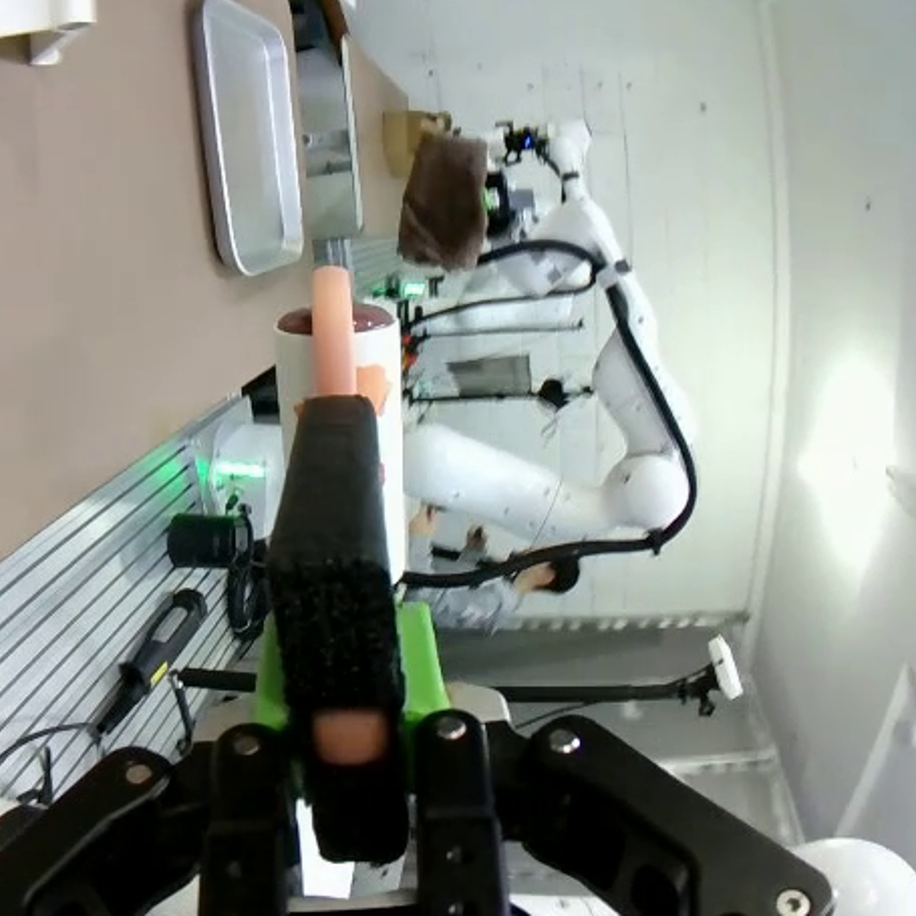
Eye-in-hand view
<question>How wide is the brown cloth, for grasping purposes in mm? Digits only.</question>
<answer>93</answer>
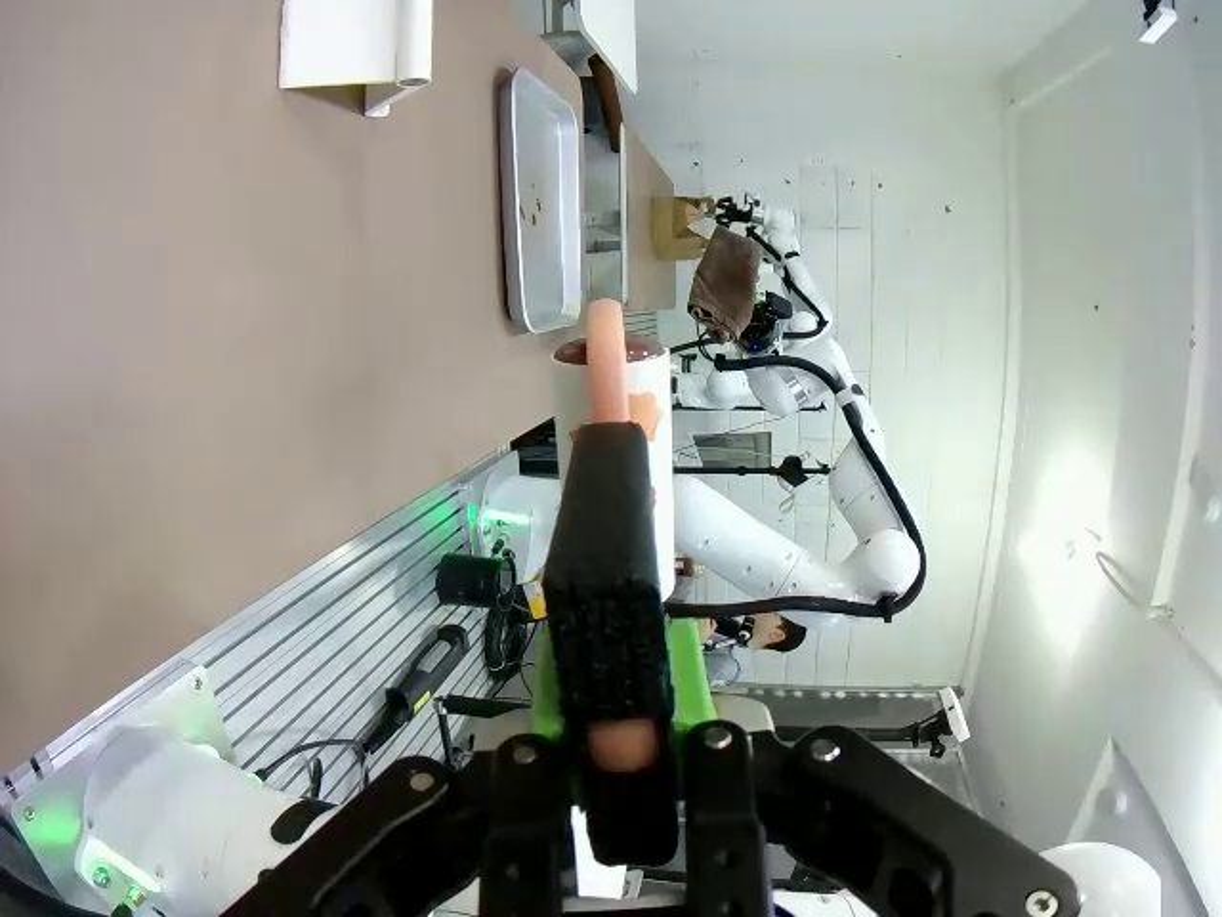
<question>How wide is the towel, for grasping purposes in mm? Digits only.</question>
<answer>91</answer>
